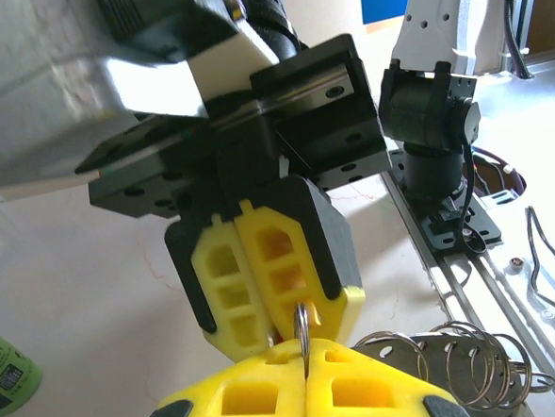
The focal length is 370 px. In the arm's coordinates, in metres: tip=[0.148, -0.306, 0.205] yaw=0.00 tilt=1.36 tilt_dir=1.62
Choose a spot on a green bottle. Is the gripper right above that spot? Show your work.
Green bottle: pixel (20, 373)
Going straight down, the gripper lands: below the picture
Offset right in the picture ≈ -0.292 m
Offset up in the picture ≈ 0.118 m
Picture right, in the arm's axes = (cos(yaw), sin(yaw)) = (cos(0.00), sin(0.00)) = (1.000, 0.000)
Picture up, in the arm's axes = (-sin(yaw), cos(yaw)) = (0.000, 1.000)
Move = offset right × picture right + offset up × picture up = -0.292 × (1.000, 0.000) + 0.118 × (0.000, 1.000) = (-0.292, 0.118) m
New position = tip + move = (0.148, -0.306) + (-0.292, 0.118) = (-0.144, -0.188) m
Length of the move = √((-0.292)² + 0.118²) = 0.315 m
Lined up (within 0.02 m)? 0.315 ≥ 0.02, so no
